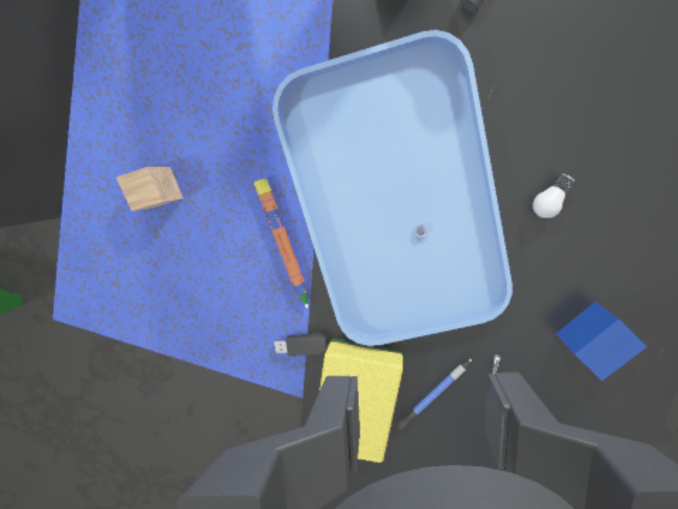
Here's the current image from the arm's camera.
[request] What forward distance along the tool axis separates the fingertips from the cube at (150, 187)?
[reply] 7.1 inches
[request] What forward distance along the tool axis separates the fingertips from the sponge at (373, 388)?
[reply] 6.8 inches
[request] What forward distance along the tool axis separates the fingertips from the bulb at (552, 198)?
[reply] 6.9 inches
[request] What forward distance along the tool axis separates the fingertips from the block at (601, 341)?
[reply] 6.3 inches
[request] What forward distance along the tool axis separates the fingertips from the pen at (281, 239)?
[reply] 7.6 inches
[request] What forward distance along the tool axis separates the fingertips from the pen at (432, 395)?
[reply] 7.6 inches
